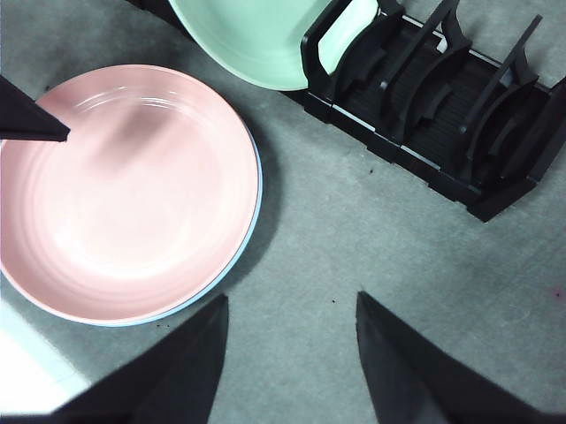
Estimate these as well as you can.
### Which half of the picture would contain the pink plate at column 124, row 194, right or left, after a flip that keeps the left and right edges where they are?
left

### Pushing the pink plate at column 124, row 194 leftward: does that bring it nearer the image centre?
no

